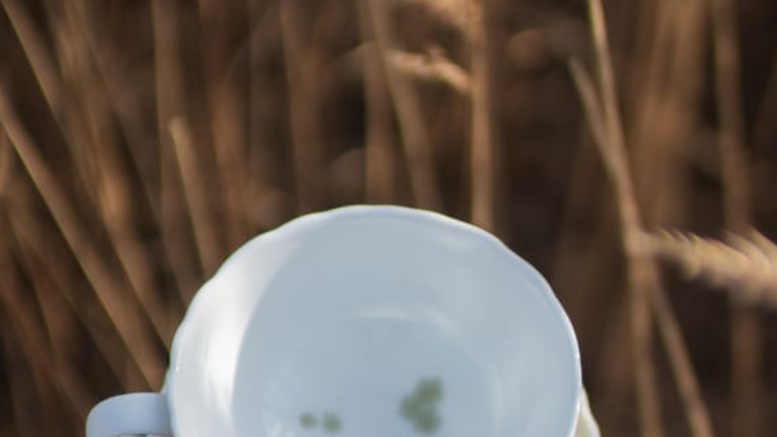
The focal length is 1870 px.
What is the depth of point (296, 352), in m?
0.53
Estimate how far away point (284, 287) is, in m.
0.52
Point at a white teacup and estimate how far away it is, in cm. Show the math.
Location: (361, 390)
Endpoints: (86, 426), (578, 360)
Size in the image = √((578 - 86)² + (426 - 360)²) = 496 px
True size ≈ 13.6 cm
Distance = focal length · true size / size in the image = 1870 · 13.6 / 496 = 51.3 cm
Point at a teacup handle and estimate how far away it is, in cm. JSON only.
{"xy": [136, 436], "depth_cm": 48.0}
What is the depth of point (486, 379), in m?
0.52
